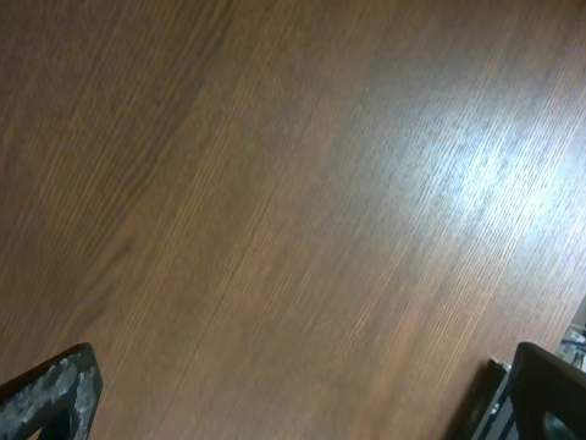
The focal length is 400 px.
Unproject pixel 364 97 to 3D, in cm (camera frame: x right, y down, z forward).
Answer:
(5.3, -9.1, 29.2)

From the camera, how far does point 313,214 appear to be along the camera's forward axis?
30.0 cm

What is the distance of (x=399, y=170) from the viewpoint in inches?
12.01

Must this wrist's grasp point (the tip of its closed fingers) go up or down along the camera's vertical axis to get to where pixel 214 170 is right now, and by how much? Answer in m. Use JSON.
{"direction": "up", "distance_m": 0.070}

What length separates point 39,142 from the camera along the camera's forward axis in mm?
264

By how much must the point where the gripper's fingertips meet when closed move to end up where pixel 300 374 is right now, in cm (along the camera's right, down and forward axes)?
(0.3, 9.0, 22.5)

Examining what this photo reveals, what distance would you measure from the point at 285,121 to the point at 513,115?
0.613ft

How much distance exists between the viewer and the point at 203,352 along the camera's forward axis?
30.4cm

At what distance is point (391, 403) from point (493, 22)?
322 millimetres

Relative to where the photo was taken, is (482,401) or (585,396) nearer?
(585,396)

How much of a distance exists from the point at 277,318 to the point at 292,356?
35mm

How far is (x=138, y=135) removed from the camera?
0.892 ft

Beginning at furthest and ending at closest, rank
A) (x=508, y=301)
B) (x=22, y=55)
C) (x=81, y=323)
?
(x=508, y=301) > (x=81, y=323) > (x=22, y=55)

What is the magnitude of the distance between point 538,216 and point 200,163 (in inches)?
11.17

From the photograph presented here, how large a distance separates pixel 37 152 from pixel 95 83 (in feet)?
0.194

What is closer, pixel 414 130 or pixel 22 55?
pixel 22 55

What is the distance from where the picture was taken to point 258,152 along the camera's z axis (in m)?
0.286

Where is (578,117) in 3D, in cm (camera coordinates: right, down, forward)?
(24.1, -8.6, 32.2)

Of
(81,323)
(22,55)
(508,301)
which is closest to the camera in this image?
(22,55)

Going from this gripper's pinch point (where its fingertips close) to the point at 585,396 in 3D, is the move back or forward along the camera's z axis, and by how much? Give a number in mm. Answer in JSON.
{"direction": "back", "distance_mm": 30}

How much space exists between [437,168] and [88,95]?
257mm

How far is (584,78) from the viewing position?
1.041 ft

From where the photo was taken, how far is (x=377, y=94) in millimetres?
293

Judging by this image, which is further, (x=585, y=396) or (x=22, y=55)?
(x=22, y=55)

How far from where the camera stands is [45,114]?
26.1cm

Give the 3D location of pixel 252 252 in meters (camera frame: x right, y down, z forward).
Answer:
(-0.030, 0.024, 0.297)

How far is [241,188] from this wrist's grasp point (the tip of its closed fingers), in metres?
0.206
